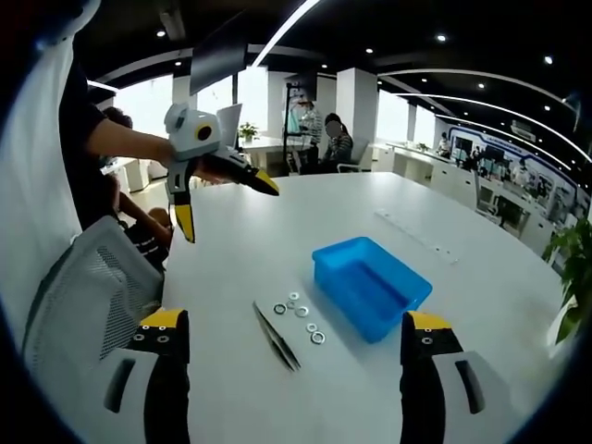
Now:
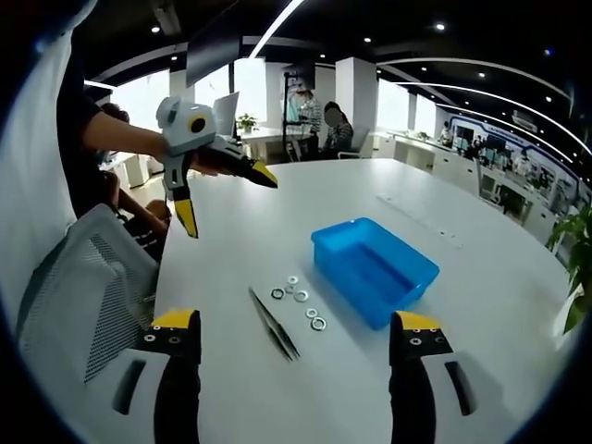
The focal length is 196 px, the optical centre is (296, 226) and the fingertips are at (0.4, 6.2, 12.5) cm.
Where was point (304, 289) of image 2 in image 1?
[305, 305]
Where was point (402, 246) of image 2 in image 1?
[399, 265]
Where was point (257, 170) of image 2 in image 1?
[260, 178]
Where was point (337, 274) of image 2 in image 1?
[336, 291]
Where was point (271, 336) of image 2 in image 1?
[274, 349]
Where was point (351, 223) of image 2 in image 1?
[350, 242]
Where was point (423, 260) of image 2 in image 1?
[417, 278]
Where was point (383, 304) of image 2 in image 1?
[379, 320]
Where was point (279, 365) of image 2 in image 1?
[281, 376]
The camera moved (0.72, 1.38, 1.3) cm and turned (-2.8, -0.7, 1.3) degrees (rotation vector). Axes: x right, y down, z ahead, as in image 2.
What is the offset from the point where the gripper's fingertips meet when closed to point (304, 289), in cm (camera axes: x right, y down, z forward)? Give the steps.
Same point in image 1: (305, 305)
Lens distortion: small
Corrected for the turn = (305, 305) rotated by (2.8, 0.7, -1.3) degrees = (309, 294)
Shift in x = 309 - 304 = 5 px, too small to triangulate
Depth by eye ≈ 26.2 cm
Right of the camera ≈ 1.1 cm
Down from the camera ≈ 8.9 cm
Offset = (right, down, depth) - fingertips = (1.1, 8.9, 26.2) - (0.4, 6.2, 12.5) = (0.7, 2.7, 13.7) cm
Would closing now pinch that exact spot? no
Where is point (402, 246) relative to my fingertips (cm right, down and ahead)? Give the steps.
Same point in image 1: (399, 265)
Lens distortion: too large to triangulate
Depth by eye ≈ 26.8 cm
Right of the camera ≈ 16.2 cm
Down from the camera ≈ 3.2 cm
Offset = (right, down, depth) - fingertips = (16.2, 3.2, 26.8) - (0.4, 6.2, 12.5) = (15.8, -3.0, 14.3) cm
Would closing now pinch that exact spot? no
